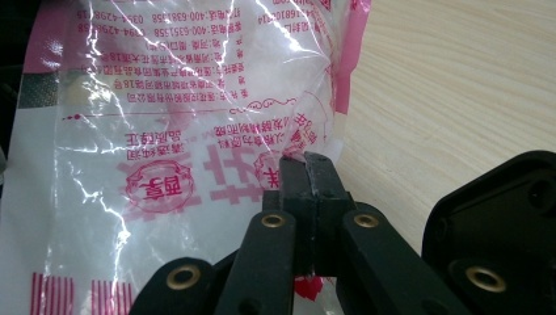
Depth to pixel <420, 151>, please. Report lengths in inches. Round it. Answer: Roughly 9 inches.
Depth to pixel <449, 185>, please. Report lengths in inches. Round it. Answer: Roughly 9 inches.
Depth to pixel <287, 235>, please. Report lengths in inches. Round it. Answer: Roughly 3 inches.
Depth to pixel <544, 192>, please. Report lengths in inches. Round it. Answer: Roughly 3 inches.
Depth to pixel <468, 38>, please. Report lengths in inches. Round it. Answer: Roughly 11 inches.
